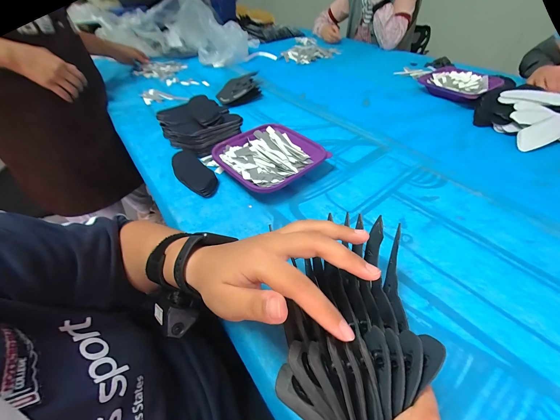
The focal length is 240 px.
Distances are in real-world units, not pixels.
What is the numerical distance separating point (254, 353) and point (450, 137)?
65.6 cm

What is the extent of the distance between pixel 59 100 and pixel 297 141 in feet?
2.067

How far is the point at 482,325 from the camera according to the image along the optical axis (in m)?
0.283

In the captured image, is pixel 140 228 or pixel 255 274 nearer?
pixel 255 274

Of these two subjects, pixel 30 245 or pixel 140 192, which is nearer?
pixel 30 245

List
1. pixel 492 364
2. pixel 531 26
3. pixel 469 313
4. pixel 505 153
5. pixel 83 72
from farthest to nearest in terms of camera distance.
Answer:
1. pixel 531 26
2. pixel 83 72
3. pixel 505 153
4. pixel 469 313
5. pixel 492 364

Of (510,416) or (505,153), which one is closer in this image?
(510,416)

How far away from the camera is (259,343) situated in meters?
0.273

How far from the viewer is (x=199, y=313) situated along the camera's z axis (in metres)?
0.259

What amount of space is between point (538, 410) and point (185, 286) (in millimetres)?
359

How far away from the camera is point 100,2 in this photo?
117.9cm

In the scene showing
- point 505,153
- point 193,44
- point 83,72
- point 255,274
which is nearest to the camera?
point 255,274

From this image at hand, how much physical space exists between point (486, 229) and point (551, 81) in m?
0.816

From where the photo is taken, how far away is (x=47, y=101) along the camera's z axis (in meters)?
0.615

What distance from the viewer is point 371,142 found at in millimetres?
577

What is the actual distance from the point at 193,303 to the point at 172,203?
23.7 centimetres

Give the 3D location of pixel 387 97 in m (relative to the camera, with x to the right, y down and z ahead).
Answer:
(0.356, -0.375, 0.791)

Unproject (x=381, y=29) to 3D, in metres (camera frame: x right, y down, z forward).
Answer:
(0.516, -0.915, 1.209)

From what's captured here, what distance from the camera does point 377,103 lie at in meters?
0.754

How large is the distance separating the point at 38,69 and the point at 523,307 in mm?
1006

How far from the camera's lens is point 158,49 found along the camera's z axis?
1.061 m

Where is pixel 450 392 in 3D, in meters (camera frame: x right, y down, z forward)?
(0.171, 0.183, 0.238)

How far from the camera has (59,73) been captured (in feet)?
1.917
